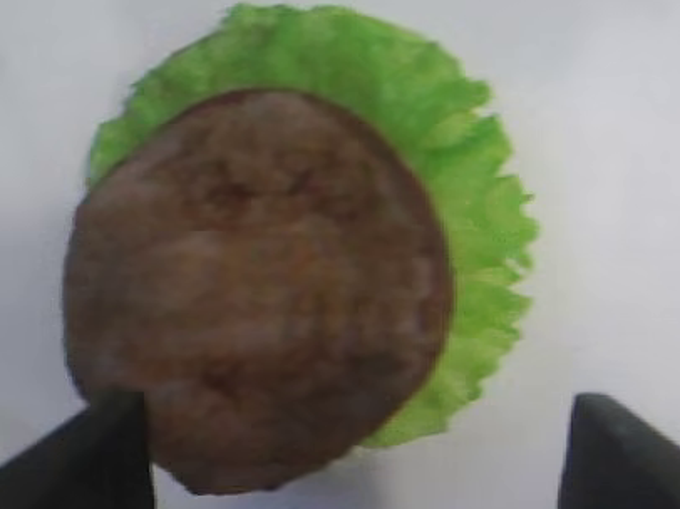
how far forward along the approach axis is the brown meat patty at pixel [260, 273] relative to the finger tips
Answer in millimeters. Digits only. 69
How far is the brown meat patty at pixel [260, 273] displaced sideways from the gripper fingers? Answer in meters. left by 0.022
